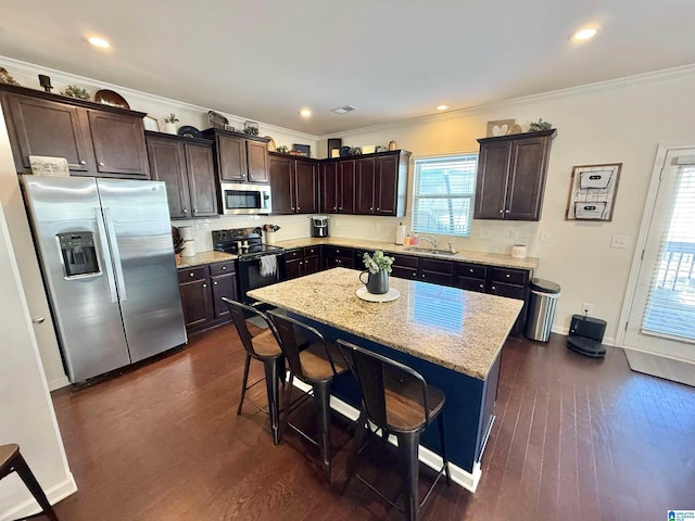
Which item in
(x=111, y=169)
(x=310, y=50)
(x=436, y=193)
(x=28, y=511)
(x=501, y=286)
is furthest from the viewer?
(x=436, y=193)

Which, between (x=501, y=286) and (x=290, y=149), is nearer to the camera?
(x=501, y=286)

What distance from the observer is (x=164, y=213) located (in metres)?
2.75

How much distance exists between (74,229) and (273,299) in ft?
5.81

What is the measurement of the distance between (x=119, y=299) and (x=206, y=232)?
1558 millimetres

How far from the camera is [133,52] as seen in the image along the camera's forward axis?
2254 millimetres

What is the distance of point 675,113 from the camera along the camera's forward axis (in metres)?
2.66

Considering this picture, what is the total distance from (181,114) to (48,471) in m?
3.65

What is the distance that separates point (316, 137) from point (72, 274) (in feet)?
14.0

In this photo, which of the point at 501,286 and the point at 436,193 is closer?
the point at 501,286

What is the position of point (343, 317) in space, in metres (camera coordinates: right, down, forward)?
(-0.02, 0.35, 1.70)

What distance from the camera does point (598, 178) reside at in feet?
9.98

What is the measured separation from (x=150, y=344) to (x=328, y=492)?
2325 mm

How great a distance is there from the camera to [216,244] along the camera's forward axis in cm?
398

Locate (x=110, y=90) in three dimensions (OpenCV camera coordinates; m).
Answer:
(-2.49, -1.78, 2.88)

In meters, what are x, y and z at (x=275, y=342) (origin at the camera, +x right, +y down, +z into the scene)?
(-0.53, 0.60, 2.01)

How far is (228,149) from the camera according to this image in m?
3.64

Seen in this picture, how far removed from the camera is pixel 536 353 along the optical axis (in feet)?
9.95

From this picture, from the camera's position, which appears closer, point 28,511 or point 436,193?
point 28,511

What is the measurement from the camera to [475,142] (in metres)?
3.73

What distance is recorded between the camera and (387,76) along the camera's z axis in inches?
107

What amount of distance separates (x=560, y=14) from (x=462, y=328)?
2.13 m

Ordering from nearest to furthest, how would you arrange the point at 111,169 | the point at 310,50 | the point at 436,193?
the point at 310,50
the point at 111,169
the point at 436,193
